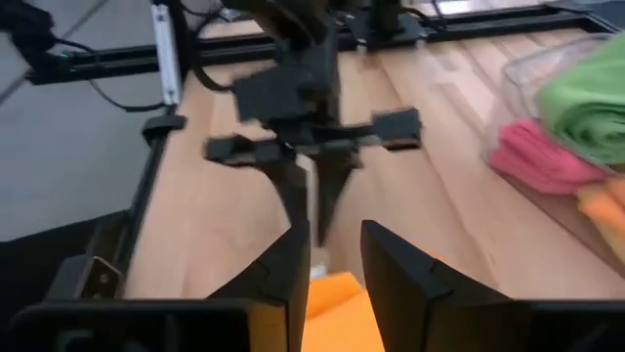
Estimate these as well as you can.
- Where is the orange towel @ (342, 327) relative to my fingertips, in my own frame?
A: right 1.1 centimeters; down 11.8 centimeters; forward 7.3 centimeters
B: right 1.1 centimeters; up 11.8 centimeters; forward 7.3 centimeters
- A
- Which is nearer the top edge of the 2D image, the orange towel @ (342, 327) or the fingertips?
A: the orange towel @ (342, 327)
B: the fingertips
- B
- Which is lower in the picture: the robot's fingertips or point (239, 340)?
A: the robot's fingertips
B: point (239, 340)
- B
